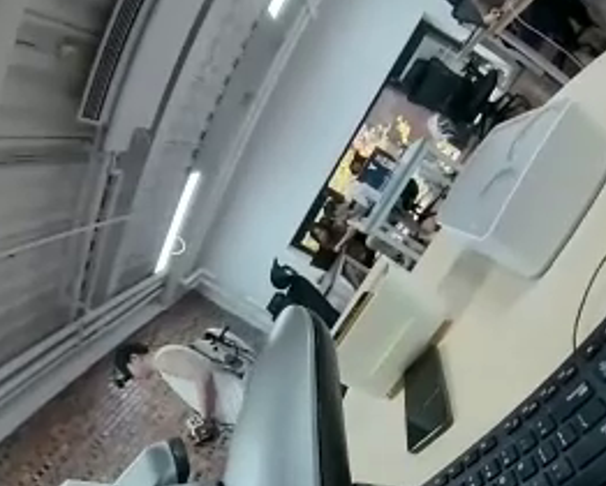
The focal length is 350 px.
Q: The spot at x=79, y=292 — depth?
A: 9.8ft.
Q: Quick one: the spot at x=285, y=72 nearer the lens than the spot at x=102, y=38?
A: No.
Q: Tell me the distance from the viewpoint to the spot at x=156, y=313.
A: 14.1ft.
Q: I want to know how far the spot at x=368, y=193 is from the camera.
A: 9.2ft.
